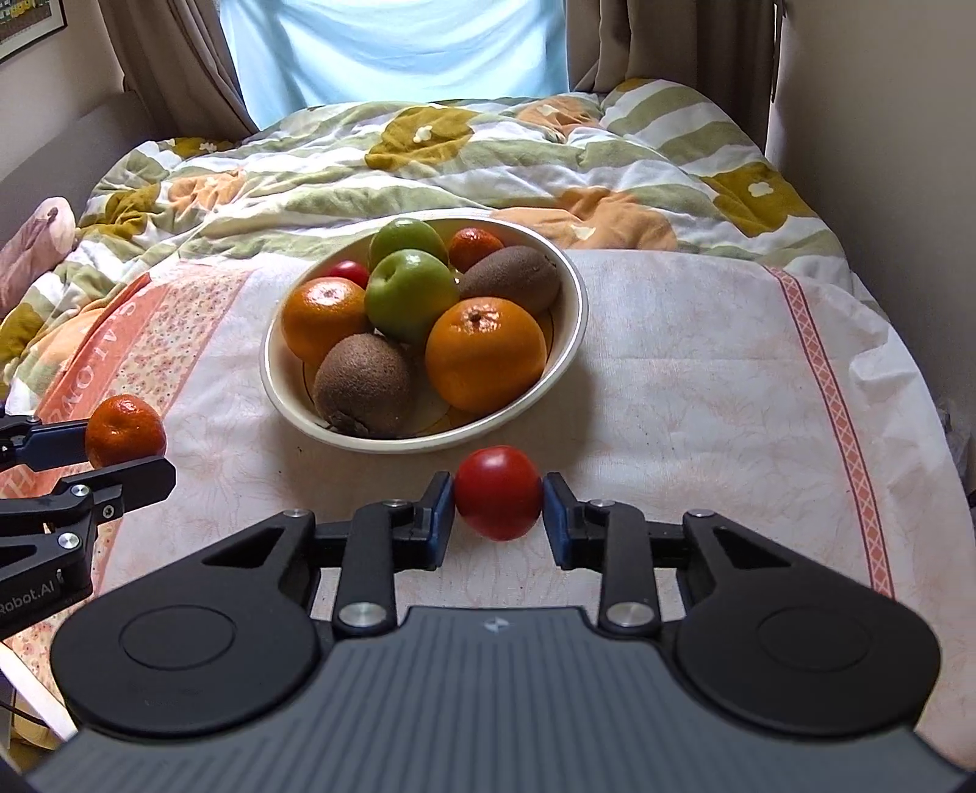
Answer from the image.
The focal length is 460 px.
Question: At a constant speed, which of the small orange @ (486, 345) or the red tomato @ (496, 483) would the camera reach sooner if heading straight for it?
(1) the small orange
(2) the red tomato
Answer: 2

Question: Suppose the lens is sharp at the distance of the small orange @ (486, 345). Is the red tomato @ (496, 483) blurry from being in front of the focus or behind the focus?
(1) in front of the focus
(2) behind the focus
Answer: 1

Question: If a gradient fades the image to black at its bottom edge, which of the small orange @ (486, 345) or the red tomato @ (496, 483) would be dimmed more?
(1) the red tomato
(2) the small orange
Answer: 1

